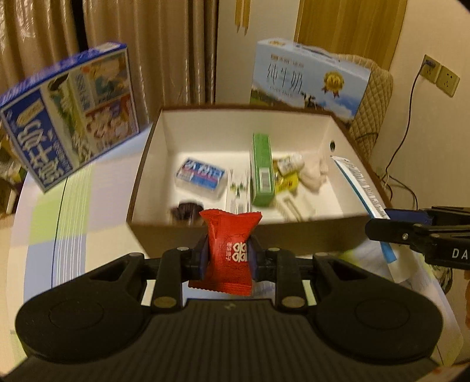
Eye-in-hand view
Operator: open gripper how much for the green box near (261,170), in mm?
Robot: Probably around 34 mm.
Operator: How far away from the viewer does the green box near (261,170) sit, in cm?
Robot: 34.3 cm, roughly.
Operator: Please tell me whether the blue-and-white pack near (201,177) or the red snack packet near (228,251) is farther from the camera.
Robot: I'd go with the blue-and-white pack.
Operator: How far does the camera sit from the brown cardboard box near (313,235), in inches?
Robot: The camera is 9.9 in from the brown cardboard box near (313,235).
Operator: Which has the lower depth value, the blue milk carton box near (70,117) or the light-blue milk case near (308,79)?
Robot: Looks like the blue milk carton box.
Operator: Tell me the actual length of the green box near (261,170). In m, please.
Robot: It measures roughly 0.126 m.
